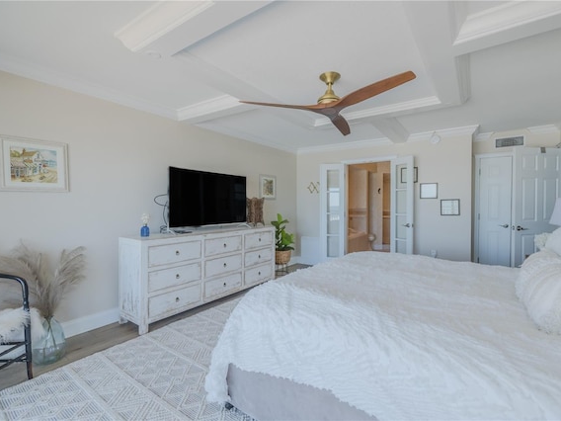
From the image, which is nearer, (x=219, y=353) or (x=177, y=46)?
(x=219, y=353)

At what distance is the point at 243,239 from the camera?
393 cm

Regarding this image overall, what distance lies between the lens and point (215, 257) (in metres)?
3.53

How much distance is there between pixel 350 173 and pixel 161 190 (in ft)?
12.6

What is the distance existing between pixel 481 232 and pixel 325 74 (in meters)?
3.86

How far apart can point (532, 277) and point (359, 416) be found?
117 centimetres

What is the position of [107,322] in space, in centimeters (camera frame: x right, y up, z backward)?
(-183, -119, -305)

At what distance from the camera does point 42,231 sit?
2647 mm

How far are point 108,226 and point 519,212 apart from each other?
17.8ft

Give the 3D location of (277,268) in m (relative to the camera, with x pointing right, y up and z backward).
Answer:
(-0.05, -1.10, -5.33)

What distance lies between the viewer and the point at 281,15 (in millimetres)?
1688

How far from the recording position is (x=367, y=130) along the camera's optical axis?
4.34 m

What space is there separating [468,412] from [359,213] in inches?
235

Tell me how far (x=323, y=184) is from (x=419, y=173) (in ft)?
5.57

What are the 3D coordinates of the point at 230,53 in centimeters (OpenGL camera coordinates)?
(-37, 119, -214)

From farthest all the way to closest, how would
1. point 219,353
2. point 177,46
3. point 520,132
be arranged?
point 520,132 → point 177,46 → point 219,353

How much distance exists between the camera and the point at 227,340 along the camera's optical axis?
163 centimetres

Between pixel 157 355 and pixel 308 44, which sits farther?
pixel 157 355

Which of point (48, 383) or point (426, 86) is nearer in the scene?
point (48, 383)

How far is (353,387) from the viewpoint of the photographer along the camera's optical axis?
1168mm

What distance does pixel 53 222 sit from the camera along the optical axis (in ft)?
8.88

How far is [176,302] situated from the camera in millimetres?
3088

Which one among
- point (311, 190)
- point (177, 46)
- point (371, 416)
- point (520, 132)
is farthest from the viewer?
point (311, 190)
